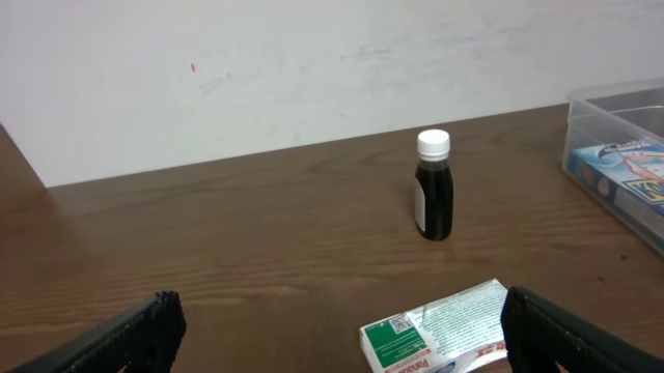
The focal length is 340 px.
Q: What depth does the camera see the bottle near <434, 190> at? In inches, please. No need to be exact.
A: 13 in or so.
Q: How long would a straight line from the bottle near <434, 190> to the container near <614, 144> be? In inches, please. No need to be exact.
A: Roughly 7 in in a straight line.
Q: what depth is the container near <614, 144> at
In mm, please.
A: Estimated at 329 mm.
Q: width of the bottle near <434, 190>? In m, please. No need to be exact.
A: My estimate is 0.03 m.
